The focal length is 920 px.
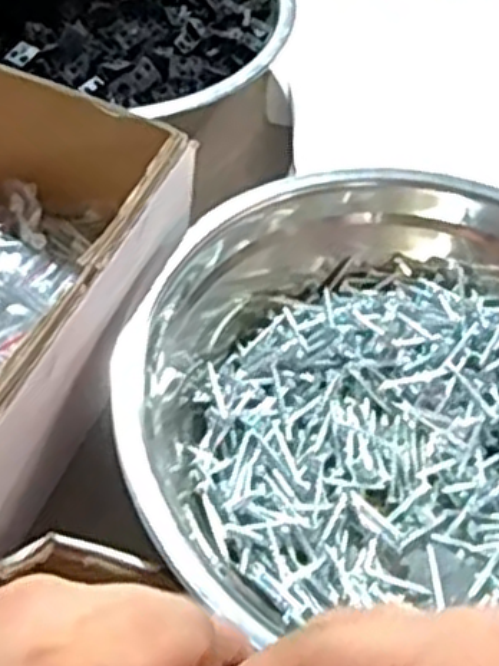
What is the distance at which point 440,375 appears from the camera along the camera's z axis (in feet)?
1.424

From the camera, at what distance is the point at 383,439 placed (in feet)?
1.390

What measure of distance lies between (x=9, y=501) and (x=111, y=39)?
26.4 centimetres

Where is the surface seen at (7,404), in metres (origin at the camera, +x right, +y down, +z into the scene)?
(-0.082, 0.023, 0.319)

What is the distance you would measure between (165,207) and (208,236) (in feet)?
0.102

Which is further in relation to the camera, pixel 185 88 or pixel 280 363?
pixel 185 88

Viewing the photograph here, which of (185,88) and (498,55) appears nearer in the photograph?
(185,88)

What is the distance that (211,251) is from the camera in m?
0.426

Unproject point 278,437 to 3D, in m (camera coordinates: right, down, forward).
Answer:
(0.013, 0.045, 0.420)

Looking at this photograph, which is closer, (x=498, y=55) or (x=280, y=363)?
(x=280, y=363)

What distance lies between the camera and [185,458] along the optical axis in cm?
40.2

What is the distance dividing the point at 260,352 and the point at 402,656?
0.226m

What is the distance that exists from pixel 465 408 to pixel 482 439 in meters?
0.015

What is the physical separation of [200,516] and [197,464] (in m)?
0.023

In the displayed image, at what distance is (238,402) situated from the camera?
42.5 cm

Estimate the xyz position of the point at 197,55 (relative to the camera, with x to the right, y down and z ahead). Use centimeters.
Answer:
(-2.9, -15.5, 50.1)

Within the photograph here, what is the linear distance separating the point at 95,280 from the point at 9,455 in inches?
2.77

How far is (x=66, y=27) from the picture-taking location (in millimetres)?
483

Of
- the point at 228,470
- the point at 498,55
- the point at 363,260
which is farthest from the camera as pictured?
the point at 498,55

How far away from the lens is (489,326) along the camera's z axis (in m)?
0.443

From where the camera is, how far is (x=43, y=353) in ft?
1.091

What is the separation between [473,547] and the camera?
1.347 feet

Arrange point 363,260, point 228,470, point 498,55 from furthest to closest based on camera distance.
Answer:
point 498,55 → point 363,260 → point 228,470
